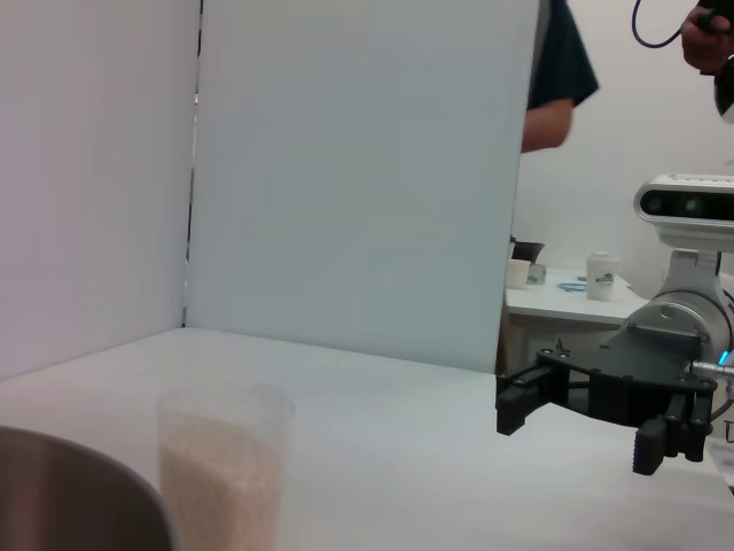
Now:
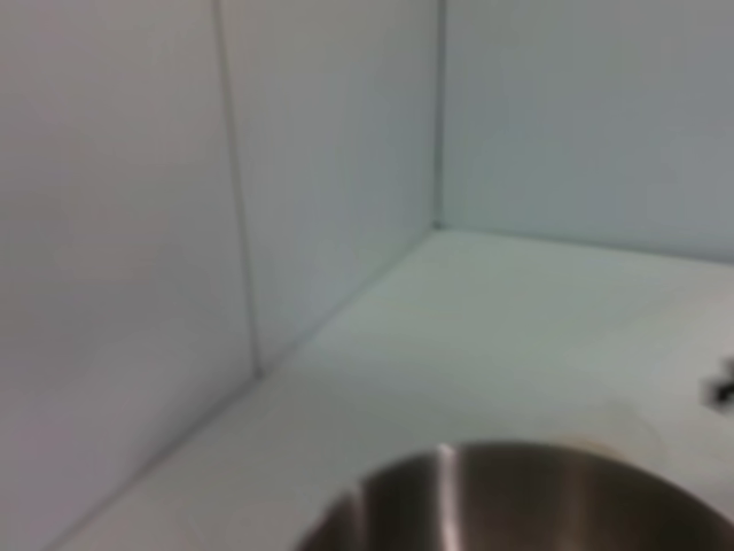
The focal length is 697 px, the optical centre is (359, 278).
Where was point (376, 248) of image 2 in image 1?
[103, 325]
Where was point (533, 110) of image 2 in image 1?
[284, 216]
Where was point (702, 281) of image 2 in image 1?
[424, 378]
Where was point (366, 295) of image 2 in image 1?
[76, 365]
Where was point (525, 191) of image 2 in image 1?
[275, 295]
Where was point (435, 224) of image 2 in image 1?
[182, 324]
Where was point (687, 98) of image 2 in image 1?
[413, 212]
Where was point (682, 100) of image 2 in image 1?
[410, 214]
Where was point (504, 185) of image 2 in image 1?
[255, 289]
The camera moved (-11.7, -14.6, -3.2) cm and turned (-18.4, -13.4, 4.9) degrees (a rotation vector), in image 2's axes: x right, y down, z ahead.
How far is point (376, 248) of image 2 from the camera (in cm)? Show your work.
Match in image 1: (103, 325)
Lens distortion: small
Corrected for the turn = (103, 325) rotated by (18.4, 13.4, -4.9) degrees = (268, 115)
Shift in y = 115 - 248 = -133 px
Pixels from centre = 115 - 278 = -163 px
Depth = (focal length * move down - pixels from centre * move ahead) / shift = (697 * (-14.6) - (-163) * (-3.2)) / (-133) = (-10176.2 - 521.6) / (-133) = -10697.8 / (-133) = 80.4 cm
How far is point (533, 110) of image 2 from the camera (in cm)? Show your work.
Match in image 1: (284, 216)
Lens distortion: small
Corrected for the turn = (284, 216) rotated by (18.4, 13.4, -4.9) degrees = (434, -26)
Shift in y = -26 - 110 = -136 px
Pixels from centre = -26 - 278 = -304 px
Depth = (focal length * move down - pixels from centre * move ahead) / shift = (697 * (-14.6) - (-304) * (-3.2)) / (-136) = (-10176.2 - 972.8) / (-136) = -11149 / (-136) = 82.0 cm
